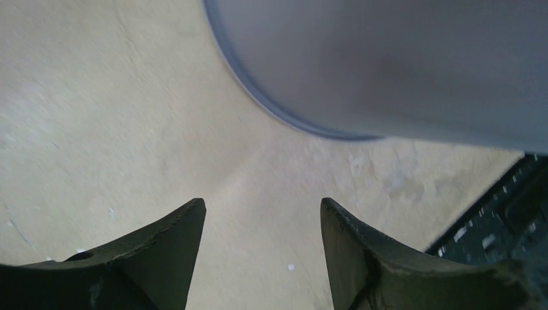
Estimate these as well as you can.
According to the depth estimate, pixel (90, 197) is 0.197 metres from the camera.
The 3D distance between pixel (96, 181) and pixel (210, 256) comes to 0.103 metres.
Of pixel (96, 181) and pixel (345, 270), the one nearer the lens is pixel (345, 270).
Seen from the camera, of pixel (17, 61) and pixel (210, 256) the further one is pixel (210, 256).
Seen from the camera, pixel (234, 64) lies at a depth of 0.202 metres.
